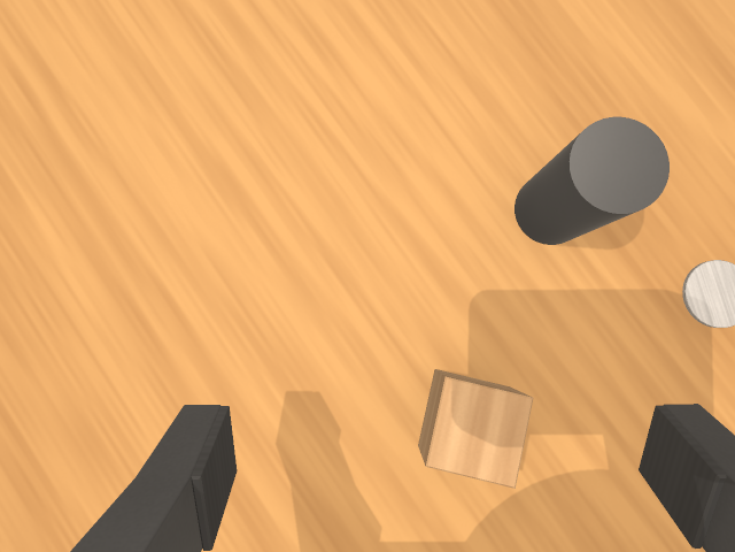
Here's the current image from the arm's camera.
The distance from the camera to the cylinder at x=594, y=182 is 130 mm.
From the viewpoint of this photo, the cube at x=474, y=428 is 149 mm away.
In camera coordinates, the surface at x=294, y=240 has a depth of 182 mm.
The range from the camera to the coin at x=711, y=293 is 176 mm.
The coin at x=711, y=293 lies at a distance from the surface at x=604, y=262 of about 38 mm.
